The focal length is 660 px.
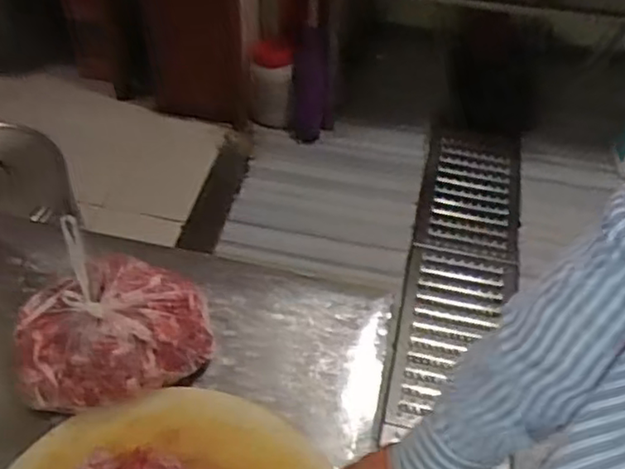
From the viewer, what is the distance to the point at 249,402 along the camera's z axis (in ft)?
2.479

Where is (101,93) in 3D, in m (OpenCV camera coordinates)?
(-0.675, -0.451, 2.092)

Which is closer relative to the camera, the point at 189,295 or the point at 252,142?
the point at 189,295

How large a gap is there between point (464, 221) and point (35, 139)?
1211 millimetres

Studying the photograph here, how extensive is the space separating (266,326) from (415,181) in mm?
1266

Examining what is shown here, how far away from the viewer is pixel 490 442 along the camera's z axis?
0.484 meters

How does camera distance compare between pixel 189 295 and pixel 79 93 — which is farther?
pixel 79 93

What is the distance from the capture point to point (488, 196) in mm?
2037

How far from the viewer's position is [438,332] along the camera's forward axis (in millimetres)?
1735

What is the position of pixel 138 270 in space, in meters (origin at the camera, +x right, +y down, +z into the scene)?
(-0.204, 0.042, 0.771)

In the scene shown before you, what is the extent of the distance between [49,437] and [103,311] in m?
0.147

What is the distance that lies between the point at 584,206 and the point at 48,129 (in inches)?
64.71

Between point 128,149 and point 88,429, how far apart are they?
4.044 ft

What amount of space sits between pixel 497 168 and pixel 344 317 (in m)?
1.425

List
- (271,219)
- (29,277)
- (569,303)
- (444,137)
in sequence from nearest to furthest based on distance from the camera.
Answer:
(569,303) → (29,277) → (271,219) → (444,137)

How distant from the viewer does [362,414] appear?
757 mm

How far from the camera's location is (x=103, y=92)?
209.8cm

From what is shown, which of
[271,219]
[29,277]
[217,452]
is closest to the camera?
[217,452]

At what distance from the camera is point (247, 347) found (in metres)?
0.807

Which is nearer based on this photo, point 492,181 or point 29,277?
point 29,277

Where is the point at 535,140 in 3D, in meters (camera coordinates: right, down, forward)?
(0.722, -0.306, 2.201)

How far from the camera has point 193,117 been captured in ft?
6.772

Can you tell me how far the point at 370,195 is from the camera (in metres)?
1.980
